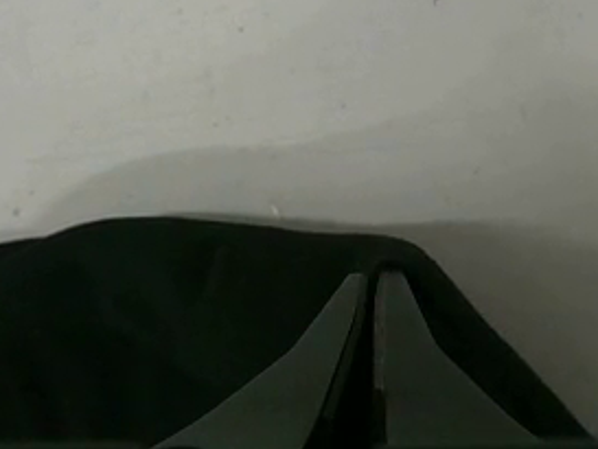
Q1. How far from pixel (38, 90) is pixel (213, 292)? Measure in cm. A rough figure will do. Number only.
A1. 11

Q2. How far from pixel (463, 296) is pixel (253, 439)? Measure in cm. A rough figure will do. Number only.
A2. 13

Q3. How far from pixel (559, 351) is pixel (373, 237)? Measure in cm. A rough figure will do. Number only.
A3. 6

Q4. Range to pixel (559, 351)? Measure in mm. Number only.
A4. 198

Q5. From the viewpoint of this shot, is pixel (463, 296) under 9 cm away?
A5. no

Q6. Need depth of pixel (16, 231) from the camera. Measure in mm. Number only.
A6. 334

